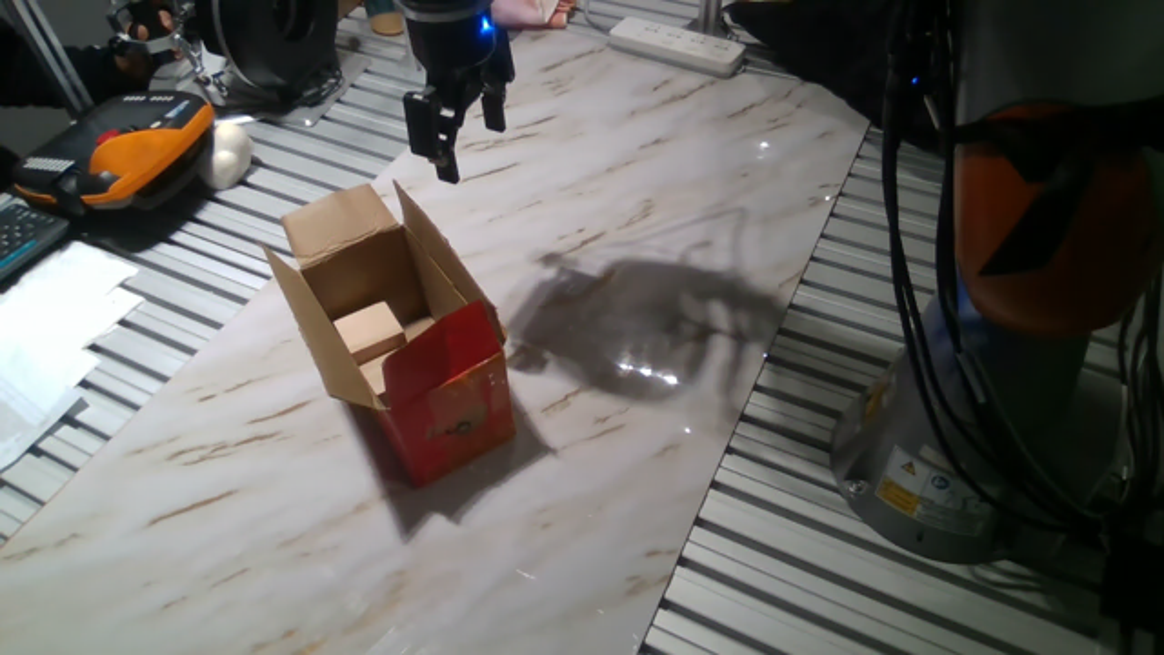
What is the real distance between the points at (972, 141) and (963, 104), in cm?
2.3
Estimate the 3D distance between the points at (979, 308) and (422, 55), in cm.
48.9
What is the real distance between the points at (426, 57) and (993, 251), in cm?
47.9
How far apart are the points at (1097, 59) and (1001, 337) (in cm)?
17.1
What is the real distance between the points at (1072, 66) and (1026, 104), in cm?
2.8
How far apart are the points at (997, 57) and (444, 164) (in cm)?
47.7
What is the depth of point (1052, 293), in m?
0.491
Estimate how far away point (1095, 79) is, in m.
0.447
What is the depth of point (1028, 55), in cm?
46.0
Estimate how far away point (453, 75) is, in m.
0.741
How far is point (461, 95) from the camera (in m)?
0.755
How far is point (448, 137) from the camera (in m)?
0.764
